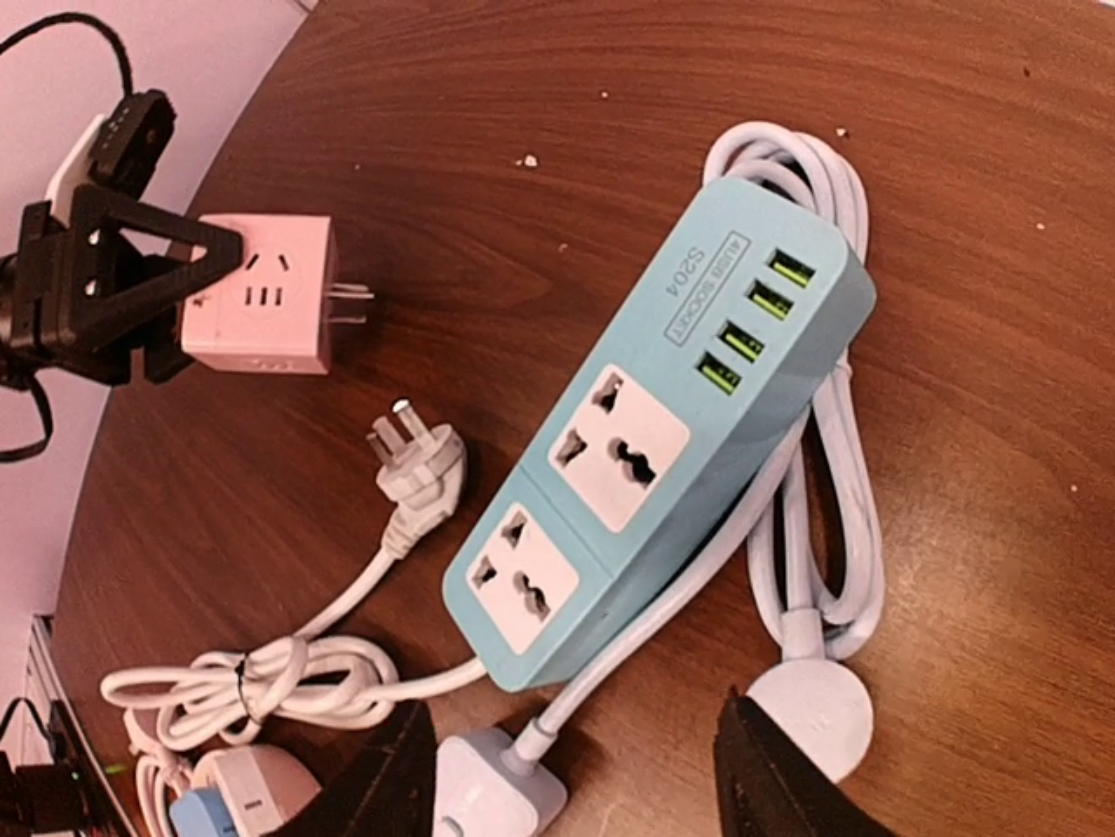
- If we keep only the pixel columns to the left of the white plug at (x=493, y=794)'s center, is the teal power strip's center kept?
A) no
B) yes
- A)
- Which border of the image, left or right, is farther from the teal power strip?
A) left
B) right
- A)
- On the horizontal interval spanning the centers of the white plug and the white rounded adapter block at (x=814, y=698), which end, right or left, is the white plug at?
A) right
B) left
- B)
